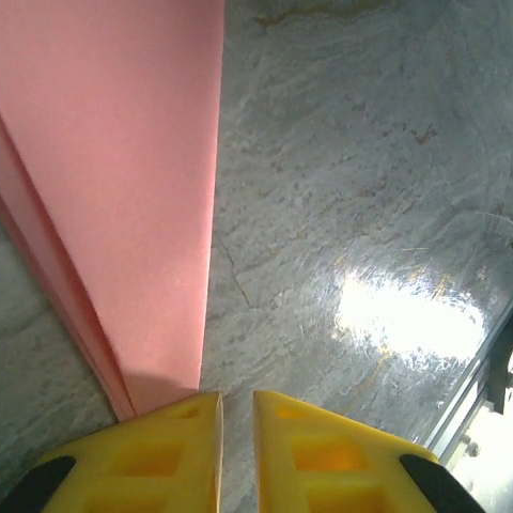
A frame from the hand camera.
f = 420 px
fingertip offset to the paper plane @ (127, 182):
left: 1.7 centimetres, up: 5.4 centimetres and back: 0.5 centimetres
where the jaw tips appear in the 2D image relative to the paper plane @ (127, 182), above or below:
below
